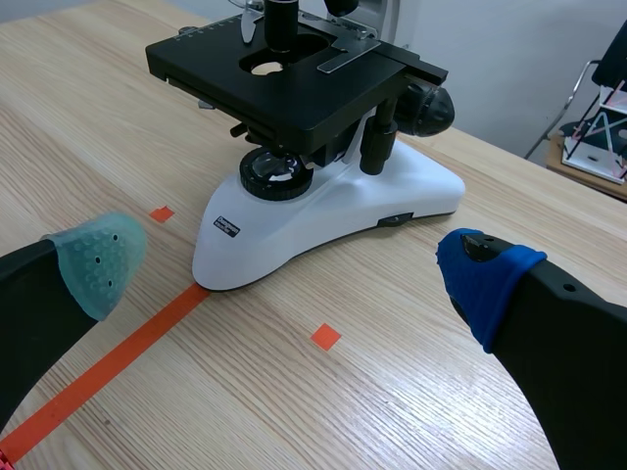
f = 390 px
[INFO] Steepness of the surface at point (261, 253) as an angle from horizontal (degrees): 76 degrees
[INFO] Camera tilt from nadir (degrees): 41 degrees
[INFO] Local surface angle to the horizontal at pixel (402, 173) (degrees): 16 degrees
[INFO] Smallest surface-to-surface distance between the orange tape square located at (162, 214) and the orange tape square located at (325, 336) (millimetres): 197mm
